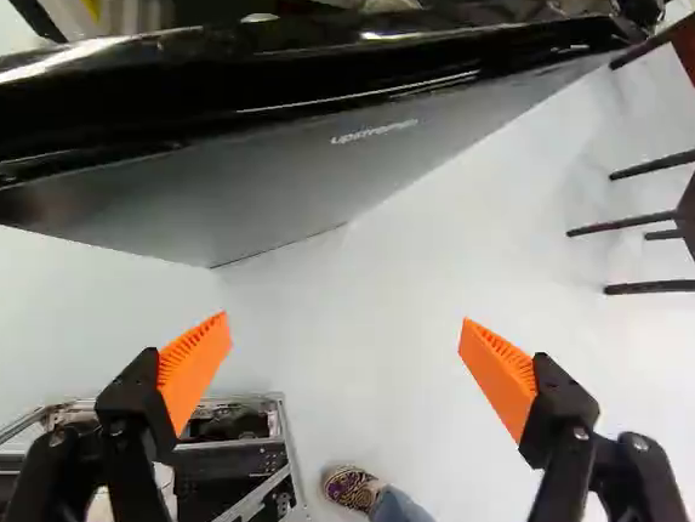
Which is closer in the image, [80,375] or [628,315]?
[80,375]

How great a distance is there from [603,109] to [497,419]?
1563 millimetres

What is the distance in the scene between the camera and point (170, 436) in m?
0.118

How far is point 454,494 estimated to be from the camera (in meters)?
1.014

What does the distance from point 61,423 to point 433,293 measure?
107.4 cm

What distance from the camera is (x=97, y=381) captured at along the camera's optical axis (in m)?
0.732

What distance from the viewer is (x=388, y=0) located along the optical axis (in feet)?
0.649

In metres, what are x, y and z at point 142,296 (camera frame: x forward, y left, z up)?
(0.785, 0.560, -0.098)

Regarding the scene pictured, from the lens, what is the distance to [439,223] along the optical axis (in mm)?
1087

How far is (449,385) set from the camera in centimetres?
104.4

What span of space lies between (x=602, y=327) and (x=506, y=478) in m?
0.799

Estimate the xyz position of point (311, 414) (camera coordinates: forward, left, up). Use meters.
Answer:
(0.888, 0.114, -0.471)

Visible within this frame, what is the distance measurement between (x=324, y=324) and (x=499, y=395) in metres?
0.815

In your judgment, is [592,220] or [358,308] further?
[592,220]

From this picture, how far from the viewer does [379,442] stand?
0.945 meters

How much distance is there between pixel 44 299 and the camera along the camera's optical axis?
718 mm

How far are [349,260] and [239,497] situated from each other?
0.658 meters

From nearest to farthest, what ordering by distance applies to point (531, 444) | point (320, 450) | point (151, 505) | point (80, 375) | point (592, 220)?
point (151, 505) < point (531, 444) < point (80, 375) < point (320, 450) < point (592, 220)

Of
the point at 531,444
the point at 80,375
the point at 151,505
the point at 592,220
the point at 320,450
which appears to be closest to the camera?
the point at 151,505

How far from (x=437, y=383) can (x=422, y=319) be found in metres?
0.229

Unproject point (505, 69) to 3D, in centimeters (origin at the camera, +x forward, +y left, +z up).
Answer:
(18.6, -10.2, 12.4)

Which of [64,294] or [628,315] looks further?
[628,315]

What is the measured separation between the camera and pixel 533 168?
1249 mm
